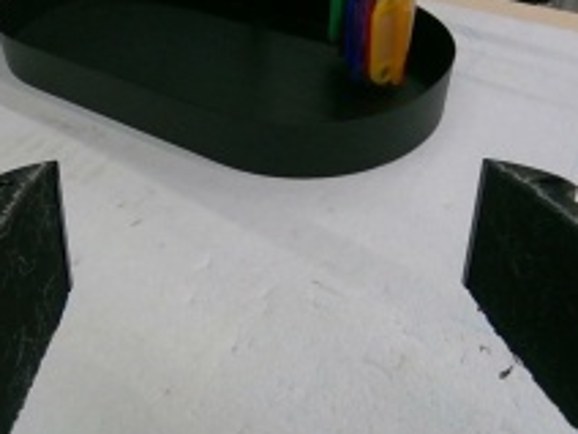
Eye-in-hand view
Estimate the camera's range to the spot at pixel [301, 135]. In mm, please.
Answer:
The depth is 262 millimeters.
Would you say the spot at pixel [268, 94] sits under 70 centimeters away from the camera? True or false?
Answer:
True.
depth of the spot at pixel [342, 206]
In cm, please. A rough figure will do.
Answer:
Around 27 centimeters.
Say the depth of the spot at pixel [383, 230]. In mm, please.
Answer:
I'd say 254 millimeters.
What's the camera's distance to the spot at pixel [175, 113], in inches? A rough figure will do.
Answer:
It's roughly 11 inches from the lens.
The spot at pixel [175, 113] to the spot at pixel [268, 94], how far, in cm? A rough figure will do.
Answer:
Around 7 centimeters.
